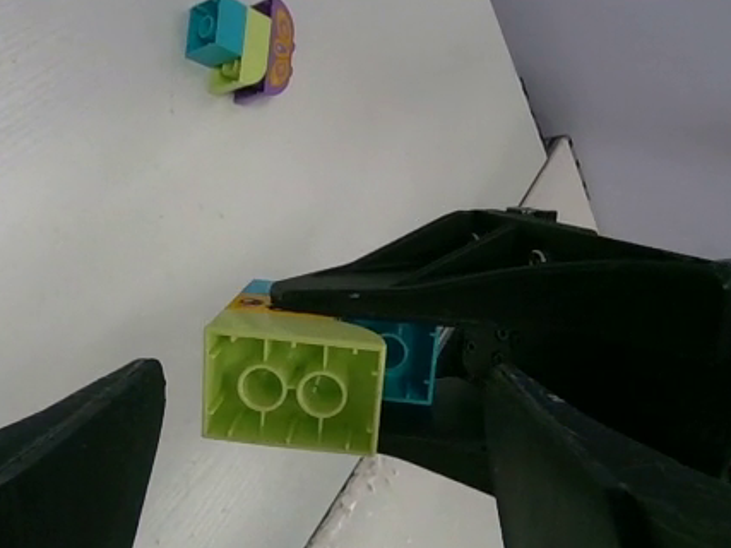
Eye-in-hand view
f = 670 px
**Question:** How far forward of the tool tip is the lime green brick at pixel (288, 379), along the tool axis in centimetres?
**Answer:** 1.2 centimeters

**Question:** How far sideways must you move the gripper to be aligned with the lime green brick at pixel (288, 379) in centimetres?
**Answer:** Left 0.9 centimeters

